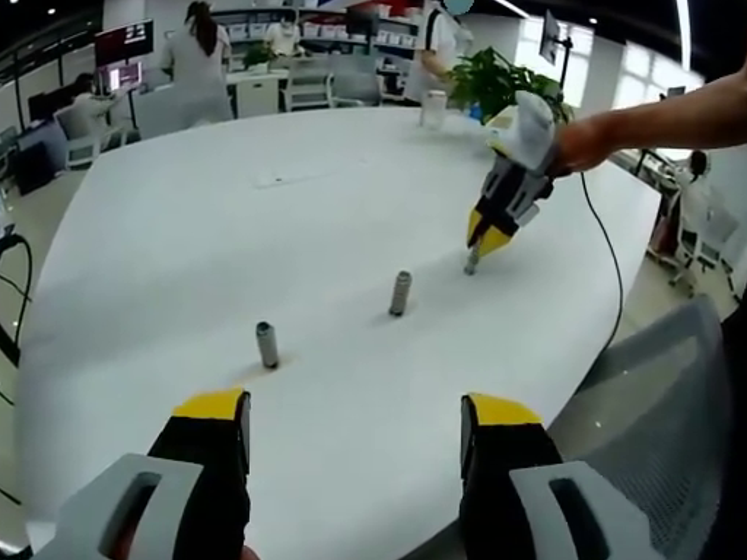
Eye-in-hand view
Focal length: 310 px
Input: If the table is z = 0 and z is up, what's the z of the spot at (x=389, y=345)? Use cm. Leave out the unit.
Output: 0.0
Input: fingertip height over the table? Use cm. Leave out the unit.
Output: 14.0
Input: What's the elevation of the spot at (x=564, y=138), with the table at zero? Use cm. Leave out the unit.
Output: 20.9
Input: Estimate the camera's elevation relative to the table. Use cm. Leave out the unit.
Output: 25.6
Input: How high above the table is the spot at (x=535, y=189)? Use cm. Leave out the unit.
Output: 14.4
